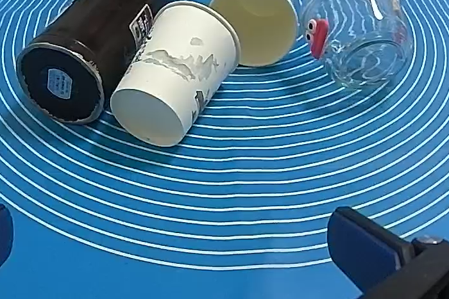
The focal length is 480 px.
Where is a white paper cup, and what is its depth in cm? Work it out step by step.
Pixel: (187, 55)
Edge pixels: (131, 133), (216, 13)
Apparent size = sqrt((216 - 131)^2 + (133 - 13)^2) = 147 px
Physical size ≈ 9.6 cm
Depth = focal length * physical size / apparent size = 480 * 9.6 / 147 = 31.3 cm
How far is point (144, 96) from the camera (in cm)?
27.9
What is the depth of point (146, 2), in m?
0.355
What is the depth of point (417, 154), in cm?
28.8
